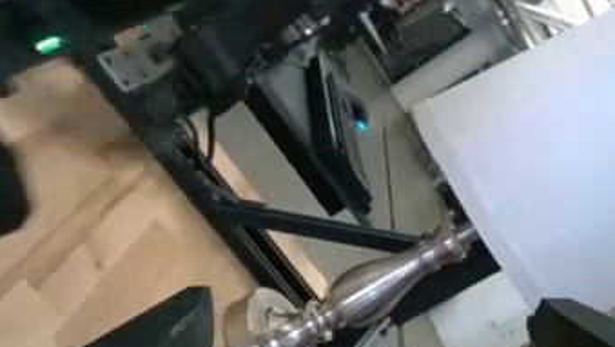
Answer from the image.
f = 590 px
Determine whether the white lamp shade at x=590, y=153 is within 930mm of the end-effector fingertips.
yes
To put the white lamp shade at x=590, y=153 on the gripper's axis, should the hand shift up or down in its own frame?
down
